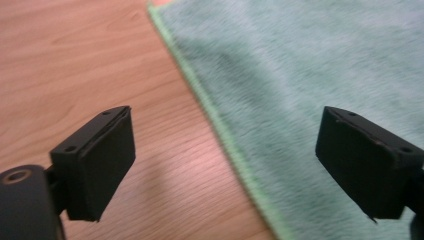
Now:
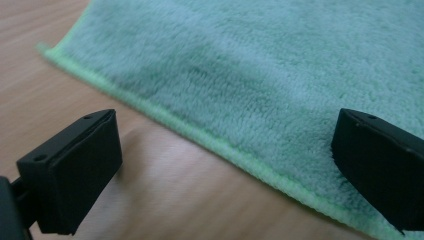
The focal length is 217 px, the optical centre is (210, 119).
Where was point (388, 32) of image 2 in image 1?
out of view
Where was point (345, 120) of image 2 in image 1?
on the gripper
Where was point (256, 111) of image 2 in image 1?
moved
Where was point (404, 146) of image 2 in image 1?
on the gripper
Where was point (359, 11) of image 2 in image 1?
out of view
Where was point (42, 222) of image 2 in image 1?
on the gripper
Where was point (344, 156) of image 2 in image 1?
on the gripper
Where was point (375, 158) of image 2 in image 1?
on the gripper
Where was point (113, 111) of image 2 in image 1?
on the gripper
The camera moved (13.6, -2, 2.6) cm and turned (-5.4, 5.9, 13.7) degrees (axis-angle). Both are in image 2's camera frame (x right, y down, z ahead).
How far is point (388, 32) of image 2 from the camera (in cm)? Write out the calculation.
Same point in image 1: out of view, so can't triangulate
Estimated depth ≈ 11.0 cm
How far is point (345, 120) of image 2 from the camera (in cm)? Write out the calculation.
Same point in image 1: it moves with the camera, so can't triangulate
Estimated depth ≈ 7.9 cm
